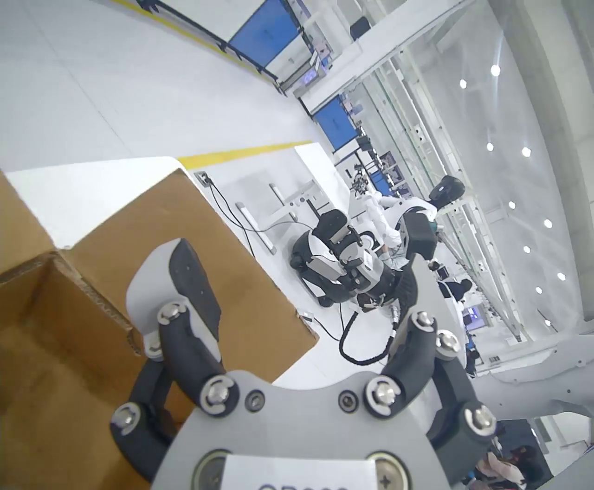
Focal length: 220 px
sensor-to-point (197, 107) distance:
1.91m
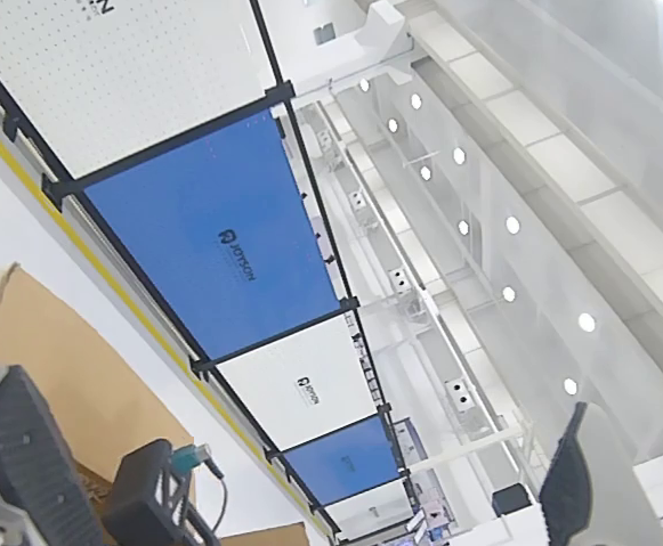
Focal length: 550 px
sensor-to-point (124, 328) distance:
2.66m
